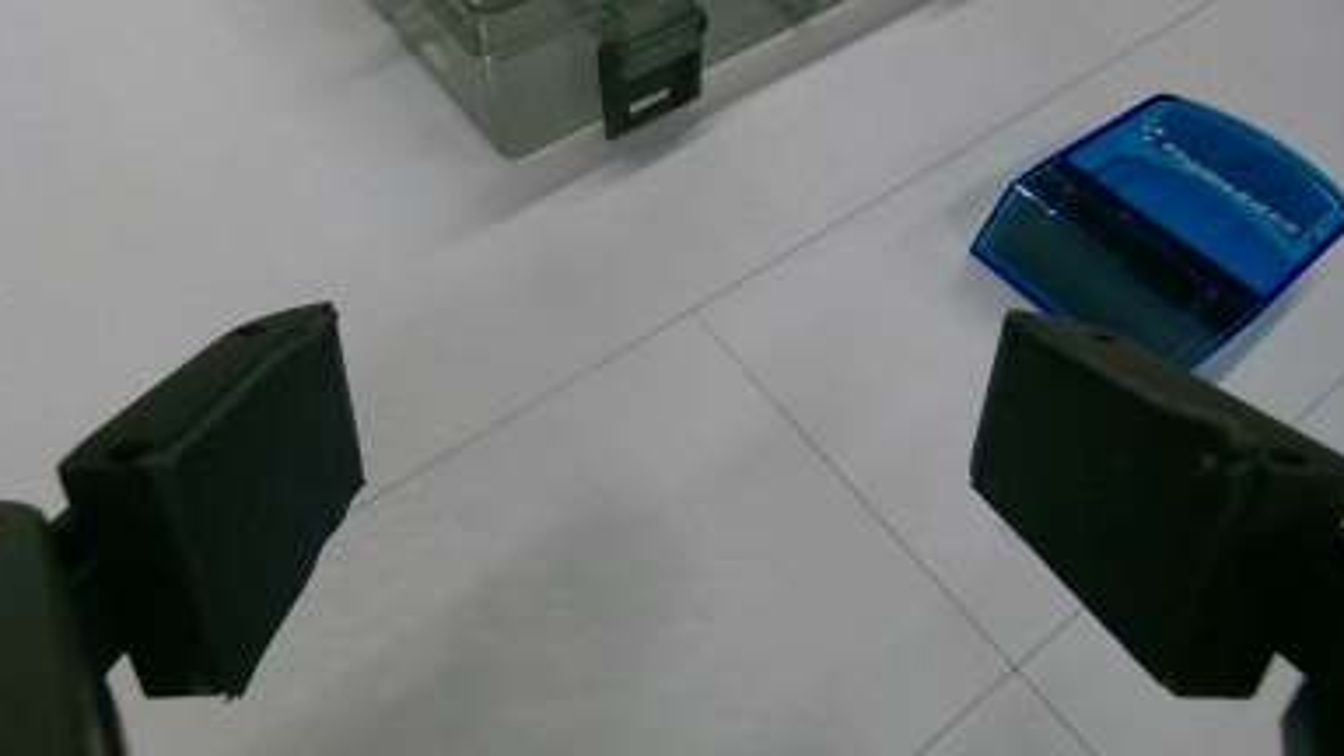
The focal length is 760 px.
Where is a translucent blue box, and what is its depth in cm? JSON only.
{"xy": [1163, 225], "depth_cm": 15.3}
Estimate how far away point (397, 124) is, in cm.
19.7
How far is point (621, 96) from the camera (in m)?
0.178
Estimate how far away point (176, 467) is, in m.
0.064
